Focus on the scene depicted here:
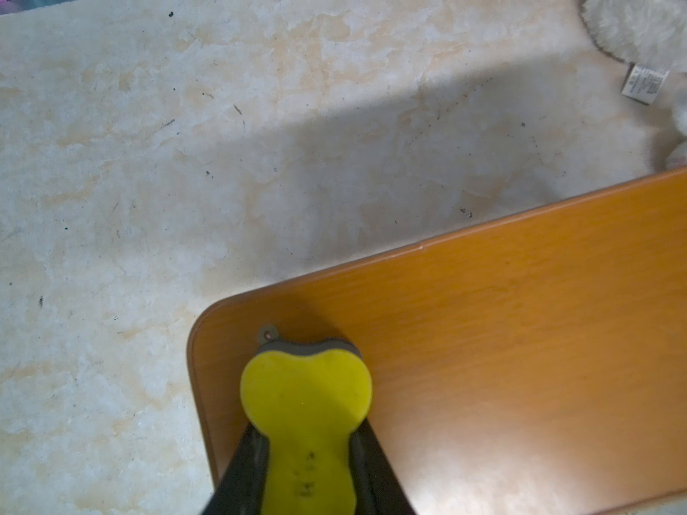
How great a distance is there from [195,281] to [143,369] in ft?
0.271

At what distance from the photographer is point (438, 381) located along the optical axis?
0.336 ft

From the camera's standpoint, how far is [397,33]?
272 mm

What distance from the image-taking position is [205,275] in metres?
0.239

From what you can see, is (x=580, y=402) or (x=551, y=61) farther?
(x=551, y=61)

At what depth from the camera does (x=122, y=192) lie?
0.242 metres

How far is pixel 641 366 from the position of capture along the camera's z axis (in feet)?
0.353

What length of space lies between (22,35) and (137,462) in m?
0.397

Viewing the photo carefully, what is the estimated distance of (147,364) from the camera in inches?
9.00

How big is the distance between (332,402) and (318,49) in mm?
289

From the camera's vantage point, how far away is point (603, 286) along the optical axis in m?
0.109

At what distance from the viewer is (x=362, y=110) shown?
0.863 ft

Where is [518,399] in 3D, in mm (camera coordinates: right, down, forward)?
(58, 45, 104)

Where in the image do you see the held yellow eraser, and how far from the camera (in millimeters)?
(305, 393), 77 millimeters

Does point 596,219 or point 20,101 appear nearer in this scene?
point 596,219

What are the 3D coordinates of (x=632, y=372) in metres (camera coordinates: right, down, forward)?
(0.096, 0.036, 0.107)

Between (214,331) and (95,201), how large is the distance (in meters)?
0.241
